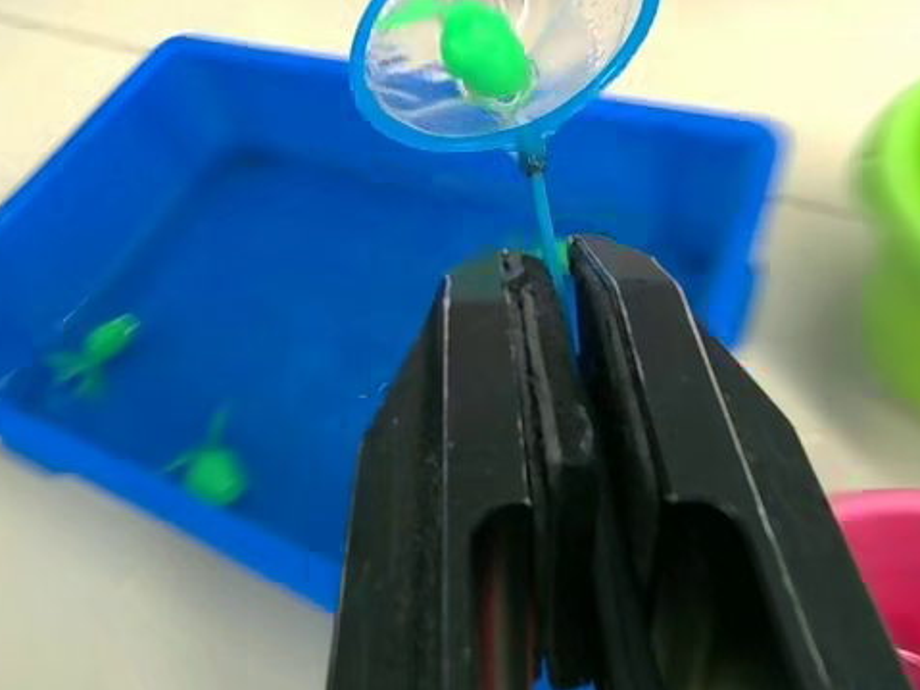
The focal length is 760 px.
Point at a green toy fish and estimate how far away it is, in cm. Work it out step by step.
Pixel: (112, 339)
Edges: (57, 383), (133, 337)
Size in the image = √((133 − 57)² + (383 − 337)²) = 89 px
Actual size ≈ 3.7 cm
Depth = focal length × actual size / size in the image = 760 × 3.7 / 89 = 31.6 cm
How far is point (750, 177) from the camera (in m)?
0.249
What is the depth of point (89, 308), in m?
0.350
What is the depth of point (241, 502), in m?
0.267
